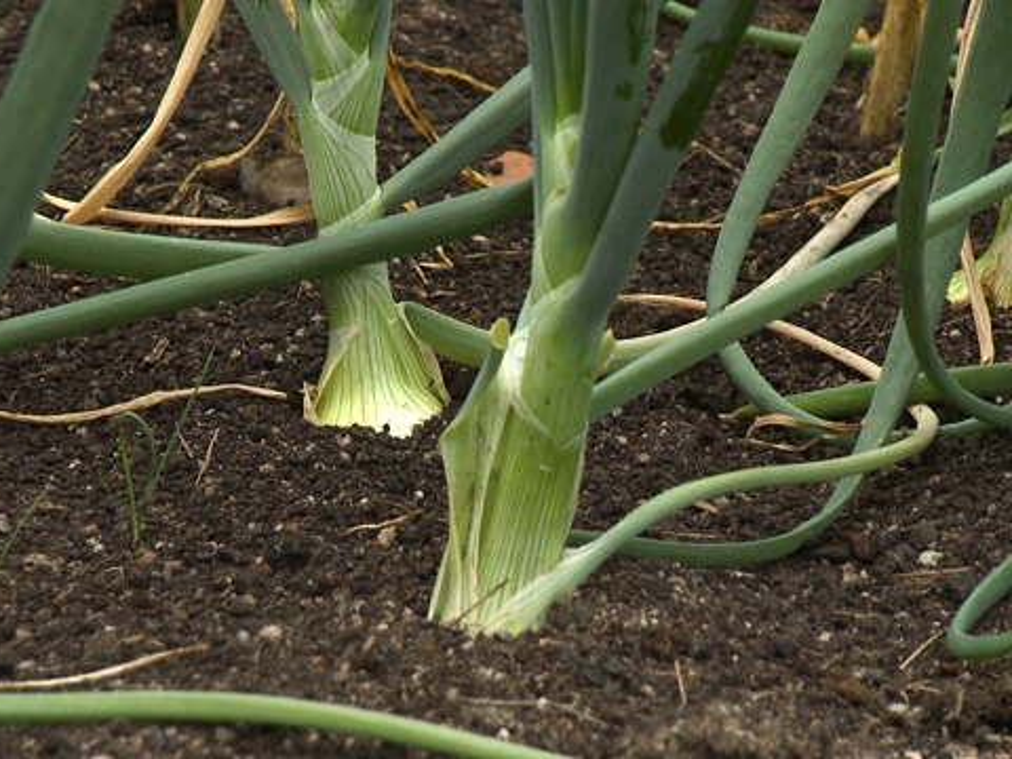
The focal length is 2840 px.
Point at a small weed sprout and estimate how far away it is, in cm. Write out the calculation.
Location: (154, 458)
Opposite edges: (131, 540), (209, 353)
Size in the image = √((209 − 131)² + (540 − 353)²) = 203 px
Real size ≈ 10.1 cm
Depth = focal length × real size ÷ size in the image = 2840 × 10.1 ÷ 203 = 141.3 cm
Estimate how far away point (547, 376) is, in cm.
114.9
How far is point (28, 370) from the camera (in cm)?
152.6
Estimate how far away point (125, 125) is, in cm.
180.1
